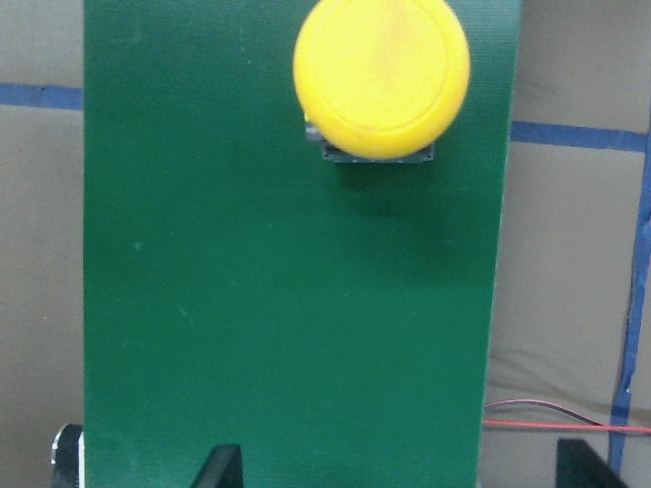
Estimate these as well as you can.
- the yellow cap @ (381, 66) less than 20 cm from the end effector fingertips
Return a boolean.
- True
